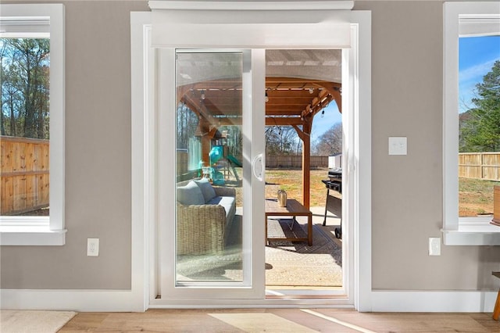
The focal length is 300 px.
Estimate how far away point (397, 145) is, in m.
2.160
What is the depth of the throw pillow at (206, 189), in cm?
230.7
